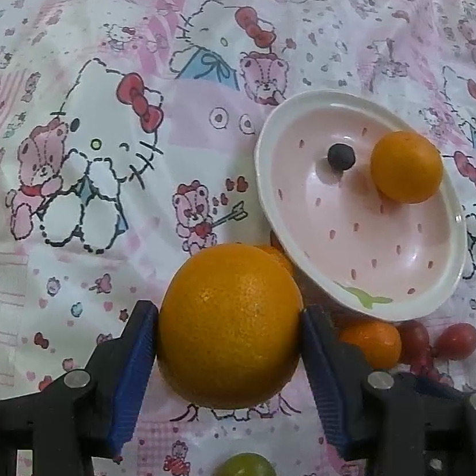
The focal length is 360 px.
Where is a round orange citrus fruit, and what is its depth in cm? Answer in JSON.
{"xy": [405, 165], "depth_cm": 24.5}
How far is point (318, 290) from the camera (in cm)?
21.1
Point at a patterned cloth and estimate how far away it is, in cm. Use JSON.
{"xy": [133, 48], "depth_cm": 24.5}
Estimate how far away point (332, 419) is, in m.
0.072
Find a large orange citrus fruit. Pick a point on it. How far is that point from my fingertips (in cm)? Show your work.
Where the fingertips would meet: at (226, 314), depth: about 13.1 cm
Large orange citrus fruit: at (230, 308), depth: about 10.4 cm
Forward = object depth - fingertip depth = 10.4 - 13.1 = -2.7 cm
Right of the fingertips: about 0.1 cm
Down from the fingertips: about -0.9 cm
Total distance = sqrt(forward^2 + right^2 + down^2) = sqrt((-2.7)^2 + 0.1^2 + (-0.9)^2) = 2.8 cm
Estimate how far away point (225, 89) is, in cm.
26.4
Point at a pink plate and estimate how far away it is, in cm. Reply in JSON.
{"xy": [386, 259], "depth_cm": 25.7}
